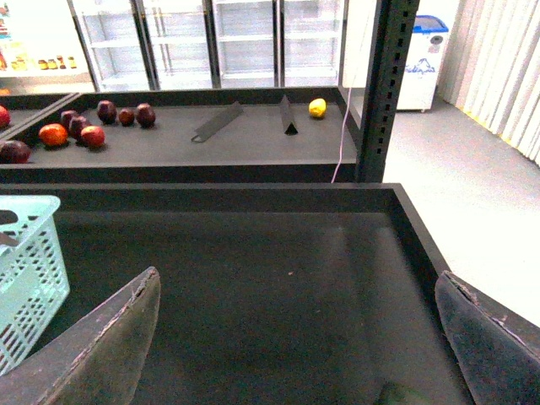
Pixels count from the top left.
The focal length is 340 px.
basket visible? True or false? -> true
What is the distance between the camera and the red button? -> not visible
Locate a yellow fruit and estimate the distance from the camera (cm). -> (318, 106), 131.9 cm
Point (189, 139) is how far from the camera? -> about 118.6 cm
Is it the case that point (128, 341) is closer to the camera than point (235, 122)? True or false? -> true
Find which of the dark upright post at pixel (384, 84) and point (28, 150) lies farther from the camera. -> point (28, 150)
